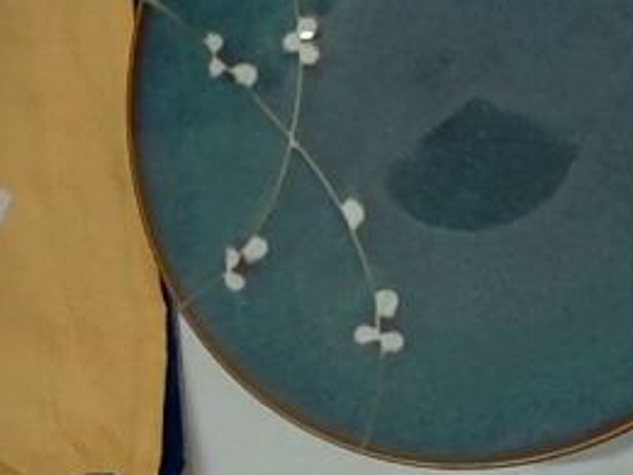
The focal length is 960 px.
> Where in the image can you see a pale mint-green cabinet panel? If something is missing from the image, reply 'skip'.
skip
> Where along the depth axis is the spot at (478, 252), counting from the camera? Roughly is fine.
11 inches
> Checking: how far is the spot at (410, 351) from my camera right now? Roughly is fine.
11 inches
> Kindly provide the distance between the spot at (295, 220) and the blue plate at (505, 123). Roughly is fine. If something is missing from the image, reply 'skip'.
3 inches
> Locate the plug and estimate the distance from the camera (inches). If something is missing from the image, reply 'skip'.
skip
